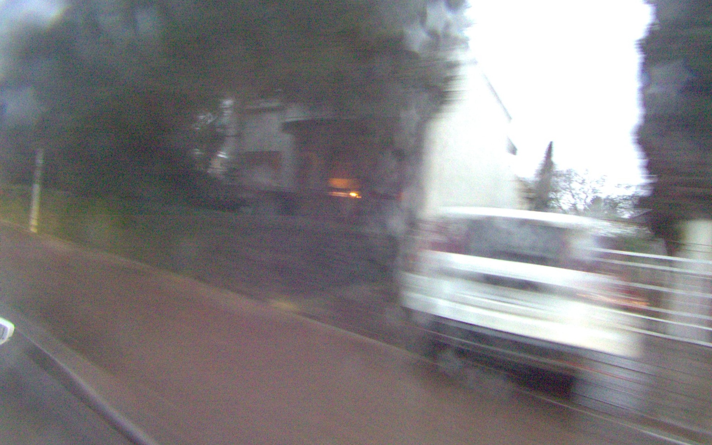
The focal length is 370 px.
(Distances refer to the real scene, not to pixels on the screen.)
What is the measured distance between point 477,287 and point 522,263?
0.43 meters

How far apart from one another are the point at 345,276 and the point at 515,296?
3.78 meters

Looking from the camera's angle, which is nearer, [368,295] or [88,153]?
[368,295]

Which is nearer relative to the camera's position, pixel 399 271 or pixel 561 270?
pixel 561 270

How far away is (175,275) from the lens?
6430 millimetres

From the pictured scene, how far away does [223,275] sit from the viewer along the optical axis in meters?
5.81

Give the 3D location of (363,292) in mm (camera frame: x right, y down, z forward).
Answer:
(113, 1115, 7016)

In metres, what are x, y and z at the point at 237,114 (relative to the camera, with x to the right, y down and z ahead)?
(-1.48, -1.40, 4.50)

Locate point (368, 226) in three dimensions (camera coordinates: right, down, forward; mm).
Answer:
(224, -133, 7939)

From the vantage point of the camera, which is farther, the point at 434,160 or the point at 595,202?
the point at 595,202

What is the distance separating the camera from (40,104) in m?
6.58

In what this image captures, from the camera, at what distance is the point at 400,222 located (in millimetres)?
9094

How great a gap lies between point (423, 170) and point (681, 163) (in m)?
5.01

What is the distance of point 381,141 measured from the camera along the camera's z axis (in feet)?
17.0

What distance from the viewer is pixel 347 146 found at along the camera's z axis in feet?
19.5

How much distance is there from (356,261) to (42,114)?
20.9ft

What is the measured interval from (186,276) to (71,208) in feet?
17.3

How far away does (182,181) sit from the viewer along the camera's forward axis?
22.1 ft

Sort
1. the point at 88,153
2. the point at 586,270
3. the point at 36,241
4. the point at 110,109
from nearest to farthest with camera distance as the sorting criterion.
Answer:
1. the point at 586,270
2. the point at 110,109
3. the point at 88,153
4. the point at 36,241

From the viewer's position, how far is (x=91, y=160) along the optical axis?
322 inches

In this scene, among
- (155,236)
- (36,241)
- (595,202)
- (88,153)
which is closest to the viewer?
(155,236)

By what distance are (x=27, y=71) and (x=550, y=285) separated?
8.93 metres

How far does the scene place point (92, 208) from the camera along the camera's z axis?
8423mm
